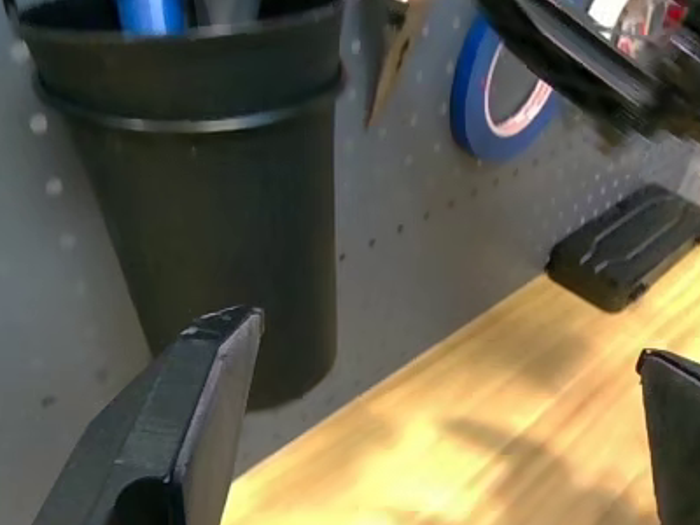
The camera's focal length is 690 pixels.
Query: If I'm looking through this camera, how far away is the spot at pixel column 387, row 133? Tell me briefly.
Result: 14.5 inches, roughly.
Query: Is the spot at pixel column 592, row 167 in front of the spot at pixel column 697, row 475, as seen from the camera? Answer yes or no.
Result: No.
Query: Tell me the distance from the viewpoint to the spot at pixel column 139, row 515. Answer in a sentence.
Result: I'd estimate 3.1 inches.
